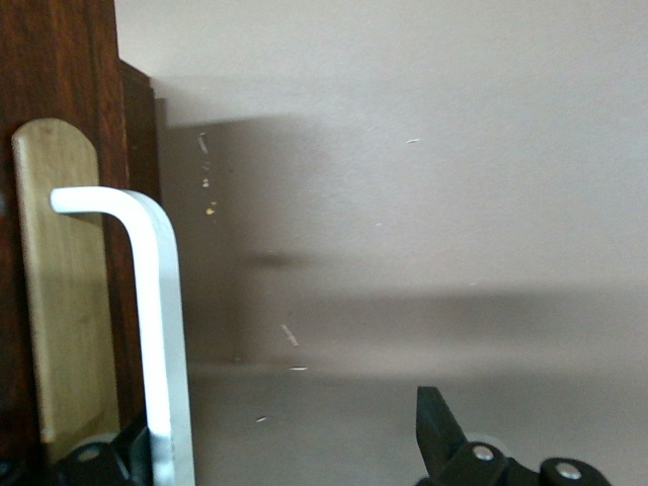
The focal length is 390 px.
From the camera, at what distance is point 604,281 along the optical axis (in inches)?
8.98

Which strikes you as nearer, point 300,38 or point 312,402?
point 300,38

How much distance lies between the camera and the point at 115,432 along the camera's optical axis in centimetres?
14.1

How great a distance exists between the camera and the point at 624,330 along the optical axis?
0.229m

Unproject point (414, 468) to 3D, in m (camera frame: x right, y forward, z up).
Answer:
(0.058, 0.260, -0.147)

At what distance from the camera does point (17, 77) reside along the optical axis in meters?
0.121

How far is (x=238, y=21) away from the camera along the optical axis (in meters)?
0.251

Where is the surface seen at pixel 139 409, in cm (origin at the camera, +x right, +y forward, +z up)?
(-7.4, 15.3, -6.4)

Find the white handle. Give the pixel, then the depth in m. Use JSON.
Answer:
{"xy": [162, 304], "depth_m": 0.111}

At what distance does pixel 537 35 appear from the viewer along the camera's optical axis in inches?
8.75

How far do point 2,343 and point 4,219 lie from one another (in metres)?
0.036

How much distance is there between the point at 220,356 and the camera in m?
0.276

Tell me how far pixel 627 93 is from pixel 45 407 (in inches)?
11.94

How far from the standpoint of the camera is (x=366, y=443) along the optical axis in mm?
264

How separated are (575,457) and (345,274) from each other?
0.181m

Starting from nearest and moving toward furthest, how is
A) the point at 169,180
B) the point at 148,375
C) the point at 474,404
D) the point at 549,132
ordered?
the point at 148,375, the point at 549,132, the point at 474,404, the point at 169,180

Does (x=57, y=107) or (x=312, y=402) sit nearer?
(x=57, y=107)

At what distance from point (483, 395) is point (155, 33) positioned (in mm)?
320
